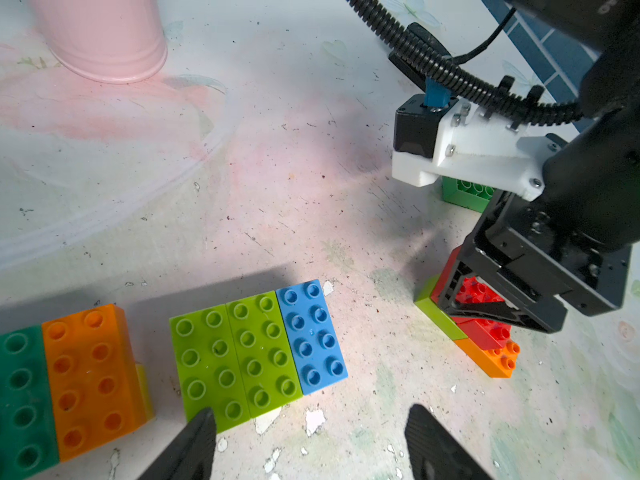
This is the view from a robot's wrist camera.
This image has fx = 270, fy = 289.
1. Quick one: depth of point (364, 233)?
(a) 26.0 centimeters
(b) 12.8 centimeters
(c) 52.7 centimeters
a
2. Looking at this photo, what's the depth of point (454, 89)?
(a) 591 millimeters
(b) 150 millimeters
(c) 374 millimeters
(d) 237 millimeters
b
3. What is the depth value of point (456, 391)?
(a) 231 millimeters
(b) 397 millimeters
a
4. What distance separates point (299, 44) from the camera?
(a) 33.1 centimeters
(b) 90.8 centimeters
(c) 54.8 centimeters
a
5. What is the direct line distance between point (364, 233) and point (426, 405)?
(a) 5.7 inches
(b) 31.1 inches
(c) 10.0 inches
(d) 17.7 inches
a
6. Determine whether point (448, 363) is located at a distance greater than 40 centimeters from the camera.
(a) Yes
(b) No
b
